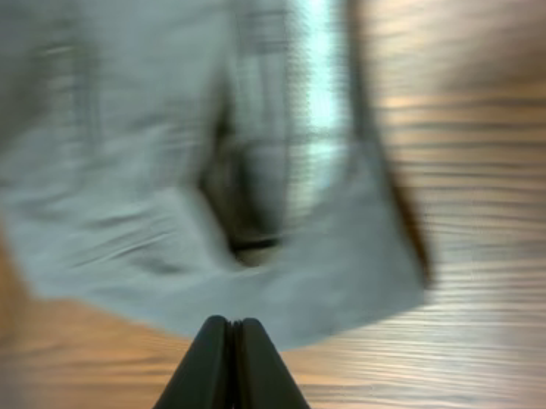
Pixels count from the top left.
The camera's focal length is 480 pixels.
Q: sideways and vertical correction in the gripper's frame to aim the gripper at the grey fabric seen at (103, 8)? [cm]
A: left by 7.2 centimeters; up by 4.2 centimeters
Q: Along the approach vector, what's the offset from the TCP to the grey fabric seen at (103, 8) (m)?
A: 0.203 meters
